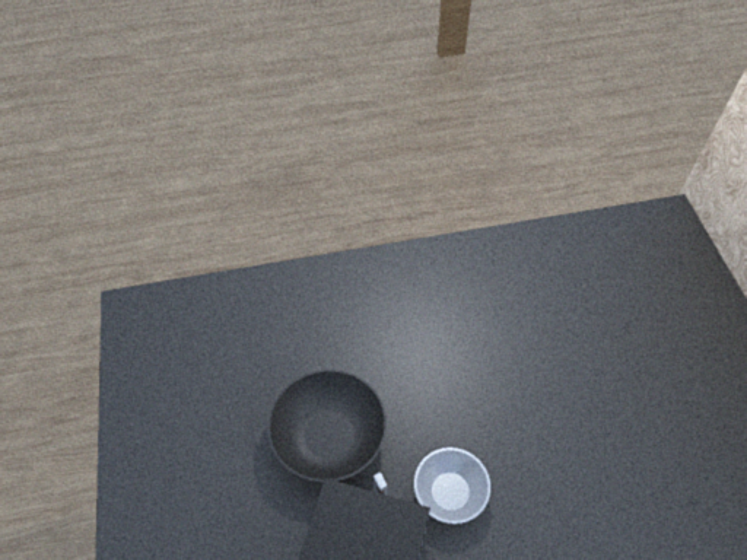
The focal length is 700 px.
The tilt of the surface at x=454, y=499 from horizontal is 1 deg.
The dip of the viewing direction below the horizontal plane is 56 deg.
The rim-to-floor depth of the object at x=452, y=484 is 27 millimetres.
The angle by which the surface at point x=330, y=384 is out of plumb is 37 deg.
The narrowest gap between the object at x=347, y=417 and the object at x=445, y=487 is 53 millimetres.
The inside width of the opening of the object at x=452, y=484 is 90 millimetres.
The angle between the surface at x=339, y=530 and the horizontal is 0 deg.
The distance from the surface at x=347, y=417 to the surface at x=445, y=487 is 160 millimetres.
